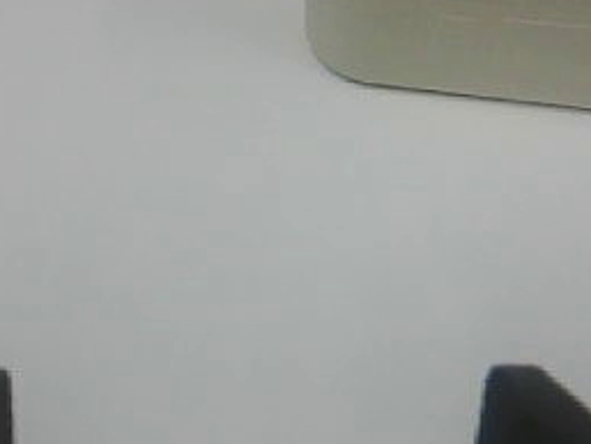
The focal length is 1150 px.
Which one is deeper in the image, the surface at <155, 37> or the surface at <467, 399>?
Options: the surface at <467, 399> | the surface at <155, 37>
the surface at <155, 37>
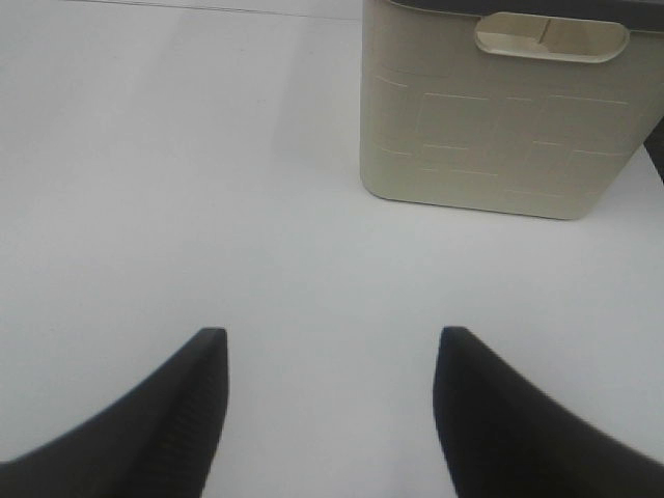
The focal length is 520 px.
Which one is deeper in the image, the surface at <586, 416> or the surface at <340, 231>?
Options: the surface at <340, 231> | the surface at <586, 416>
the surface at <340, 231>
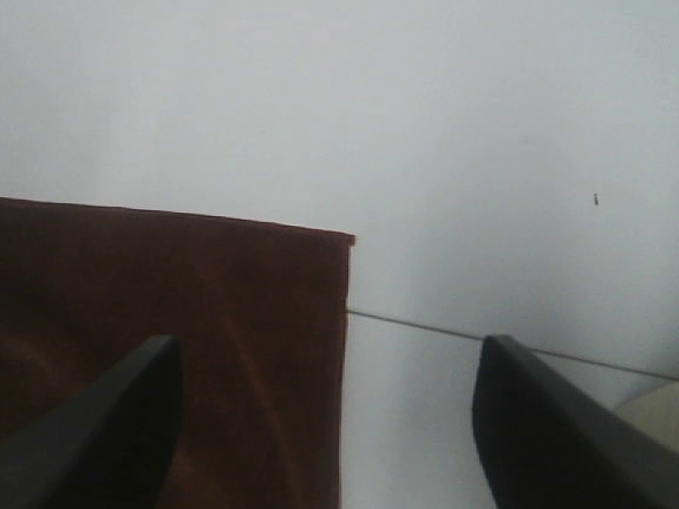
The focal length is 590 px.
Which one is deeper in the image, the surface at <502, 409> or the surface at <188, 441>?
Options: the surface at <188, 441> | the surface at <502, 409>
the surface at <188, 441>
